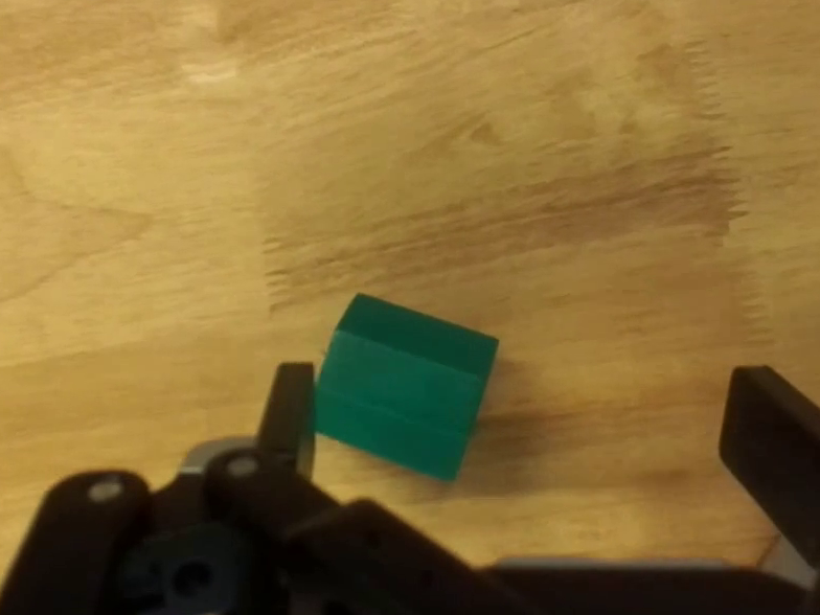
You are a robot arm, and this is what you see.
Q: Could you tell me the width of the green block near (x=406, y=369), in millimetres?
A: 37 mm
